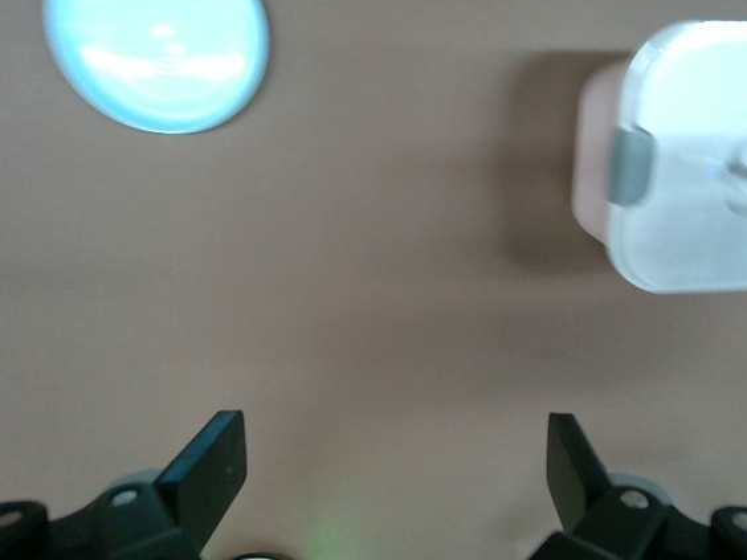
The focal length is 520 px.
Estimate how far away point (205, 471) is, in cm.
12.5
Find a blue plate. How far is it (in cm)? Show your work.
Location: (156, 29)
Edges: (45, 29), (269, 29)
Size in pixels = 269 - 45 = 224 px
True size ≈ 19.6 cm
Depth = focal length · true size / size in pixels = 520 · 19.6 / 224 = 45.5 cm
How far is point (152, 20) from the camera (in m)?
0.478
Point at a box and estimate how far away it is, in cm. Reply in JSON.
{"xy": [742, 178], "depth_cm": 46.2}
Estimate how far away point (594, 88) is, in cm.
53.1
